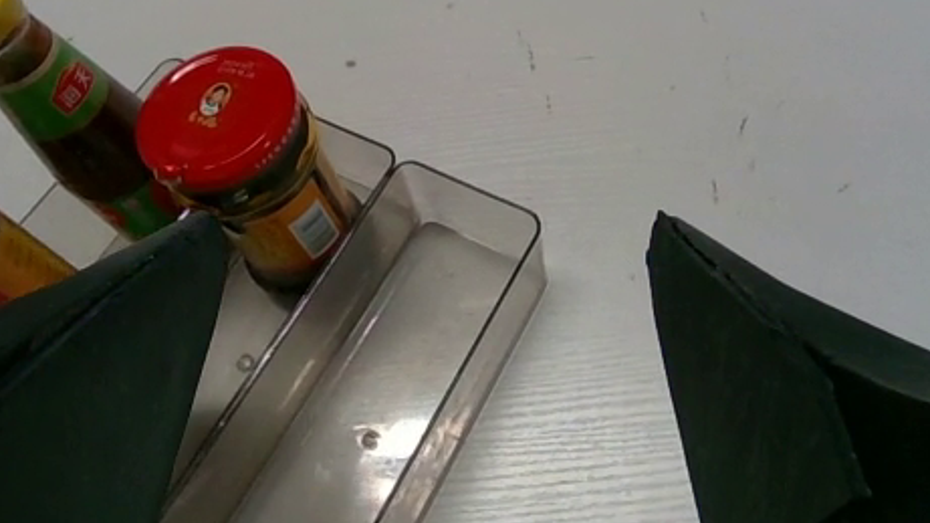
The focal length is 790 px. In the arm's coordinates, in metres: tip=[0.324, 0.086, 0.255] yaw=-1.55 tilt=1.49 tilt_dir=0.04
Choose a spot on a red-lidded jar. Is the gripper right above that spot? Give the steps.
Red-lidded jar: at (228, 134)
Where the gripper would land: (543, 494)
Offset right in the picture: about -0.103 m
Offset up in the picture: about 0.102 m
Picture right, in the arm's axes = (cos(yaw), sin(yaw)) = (cos(-1.55), sin(-1.55)) = (0.021, -1.000)
Picture up, in the arm's axes = (-sin(yaw), cos(yaw)) = (1.000, 0.021)
Move = offset right * picture right + offset up * picture up = -0.103 * (0.021, -1.000) + 0.102 * (1.000, 0.021) = (0.100, 0.105) m
New position = tip + move = (0.324, 0.086) + (0.100, 0.105) = (0.424, 0.191) m
Distance to move = sqrt(0.100^2 + 0.105^2) = 0.145 m
Lined up (within 0.02 m)? 0.145 >= 0.02, so no
